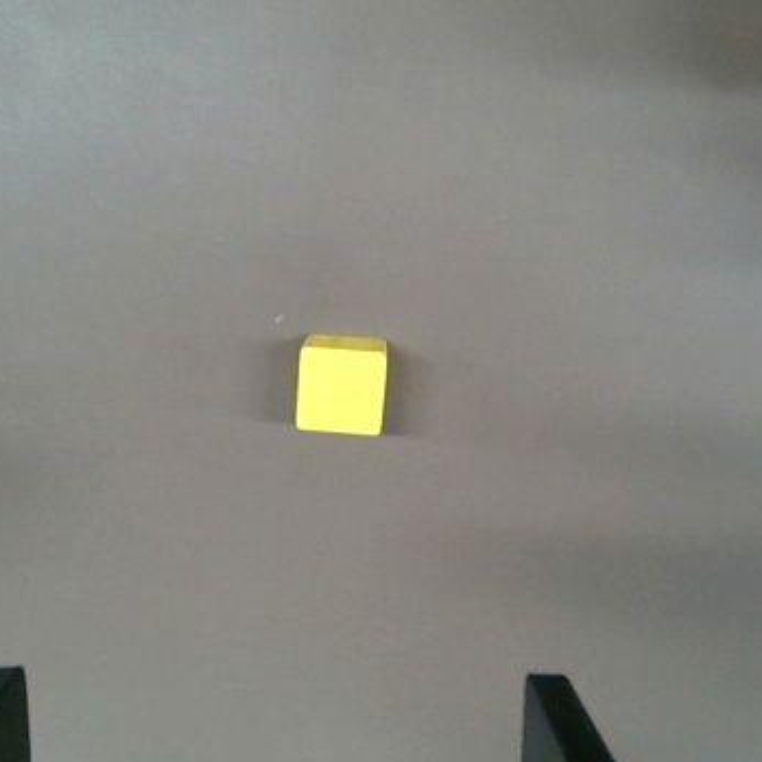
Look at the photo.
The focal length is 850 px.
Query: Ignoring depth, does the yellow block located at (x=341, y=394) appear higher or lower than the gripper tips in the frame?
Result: In the frame, the yellow block located at (x=341, y=394) appears higher than the gripper tips.
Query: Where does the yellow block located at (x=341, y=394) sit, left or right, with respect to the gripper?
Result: Right, that's it.
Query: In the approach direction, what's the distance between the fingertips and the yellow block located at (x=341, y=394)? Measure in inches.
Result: The yellow block located at (x=341, y=394): 12.7 inches.
